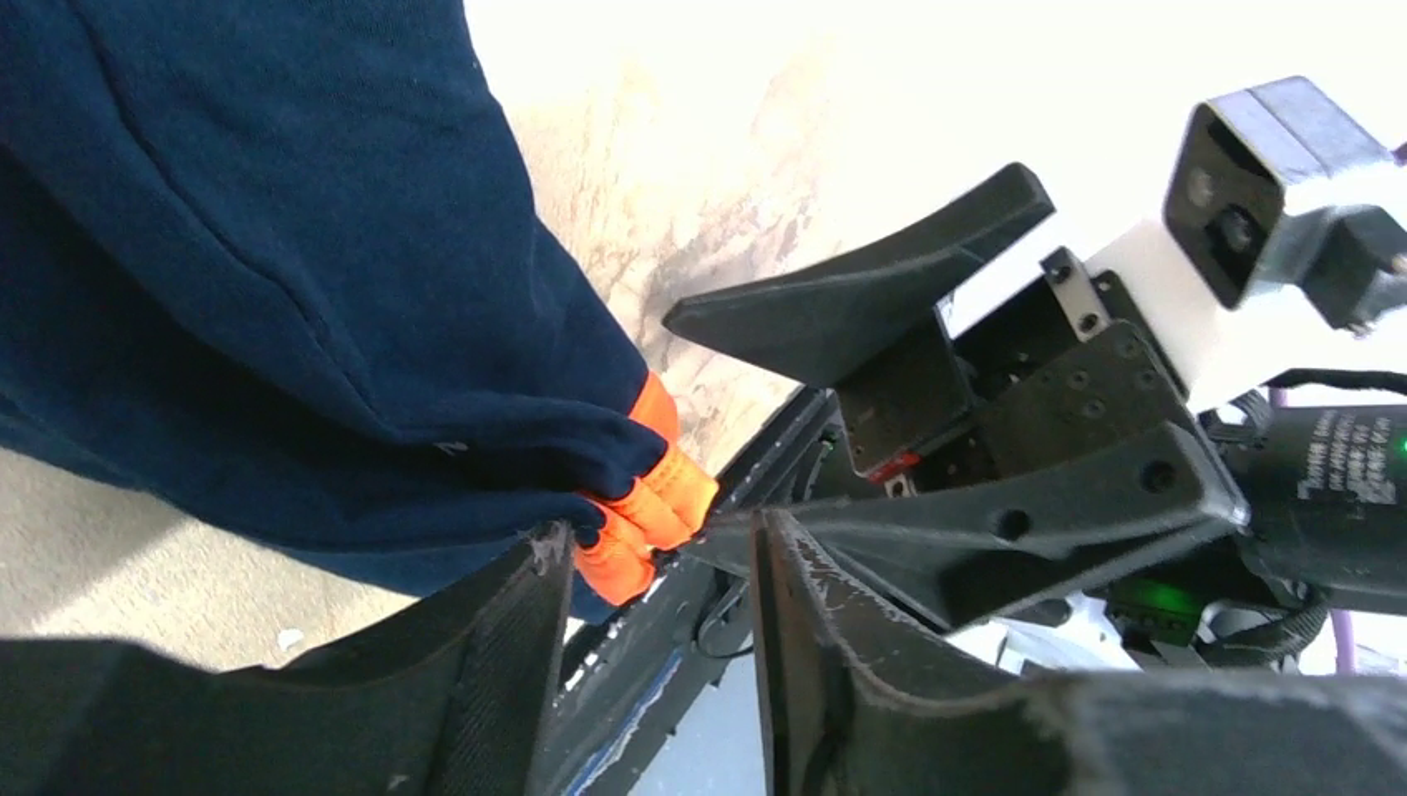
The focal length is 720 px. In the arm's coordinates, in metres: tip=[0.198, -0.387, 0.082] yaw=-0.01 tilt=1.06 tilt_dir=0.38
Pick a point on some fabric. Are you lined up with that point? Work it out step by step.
Fabric: pixel (319, 352)
Going straight down, the gripper lands at: (528, 466)
Offset right in the picture ≈ -0.040 m
Offset up in the picture ≈ 0.046 m
Picture right, in the arm's axes = (cos(yaw), sin(yaw)) = (cos(-0.01), sin(-0.01)) = (1.000, -0.010)
Picture up, in the arm's axes = (-sin(yaw), cos(yaw)) = (0.010, 1.000)
Move = offset right × picture right + offset up × picture up = -0.040 × (1.000, -0.010) + 0.046 × (0.010, 1.000) = (-0.040, 0.046) m
New position = tip + move = (0.198, -0.387) + (-0.040, 0.046) = (0.158, -0.341) m
Length of the move = √((-0.040)² + 0.046²) = 0.061 m
Lined up (within 0.02 m)? 0.061 ≥ 0.02, so no
